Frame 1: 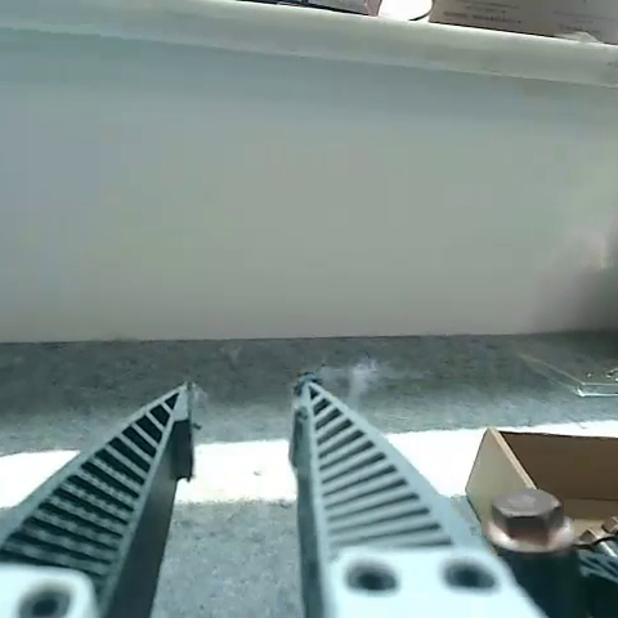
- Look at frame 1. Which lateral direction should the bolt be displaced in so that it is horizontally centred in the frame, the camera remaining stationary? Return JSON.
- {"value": "left"}
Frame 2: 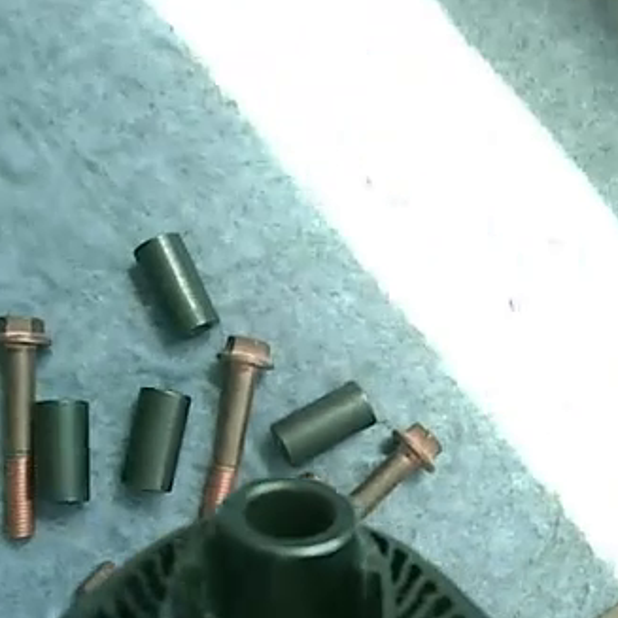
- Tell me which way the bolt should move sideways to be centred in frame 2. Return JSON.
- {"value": "right"}
